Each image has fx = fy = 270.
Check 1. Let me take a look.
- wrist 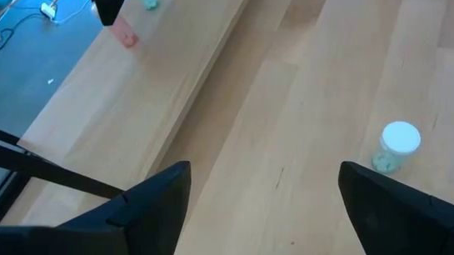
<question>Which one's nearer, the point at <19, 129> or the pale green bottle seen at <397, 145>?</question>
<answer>pale green bottle seen at <397, 145></answer>
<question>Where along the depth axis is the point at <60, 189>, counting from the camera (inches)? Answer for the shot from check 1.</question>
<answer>13.8</answer>
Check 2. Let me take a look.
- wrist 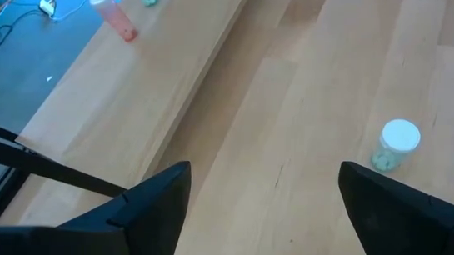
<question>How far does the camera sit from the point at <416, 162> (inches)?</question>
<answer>9.5</answer>
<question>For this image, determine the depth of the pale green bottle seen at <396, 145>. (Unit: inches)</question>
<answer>7.8</answer>
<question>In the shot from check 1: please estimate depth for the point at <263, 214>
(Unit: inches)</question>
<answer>10.4</answer>
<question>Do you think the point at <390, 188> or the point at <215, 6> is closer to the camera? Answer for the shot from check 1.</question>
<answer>point at <390, 188></answer>
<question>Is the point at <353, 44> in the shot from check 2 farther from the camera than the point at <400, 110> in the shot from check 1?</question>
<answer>Yes.</answer>
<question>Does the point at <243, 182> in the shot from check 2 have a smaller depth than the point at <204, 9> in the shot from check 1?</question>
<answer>Yes.</answer>
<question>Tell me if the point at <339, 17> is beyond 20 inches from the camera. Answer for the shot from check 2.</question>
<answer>No.</answer>
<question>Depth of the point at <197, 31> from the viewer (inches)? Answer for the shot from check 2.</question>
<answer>13.4</answer>
